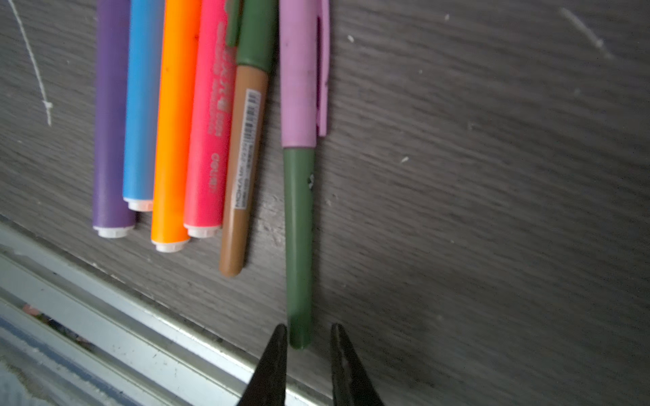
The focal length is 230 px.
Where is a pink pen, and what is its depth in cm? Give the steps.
Pixel: (215, 60)
Edges: (192, 117), (231, 120)
Apparent size = √((231 - 192)² + (120 - 117)²) = 39 px
True size ≈ 1.4 cm
Distance = focal length · true size / apparent size = 230 · 1.4 / 39 = 8.3 cm
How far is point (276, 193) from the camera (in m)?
0.10
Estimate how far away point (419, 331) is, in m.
0.09
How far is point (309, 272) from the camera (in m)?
0.09
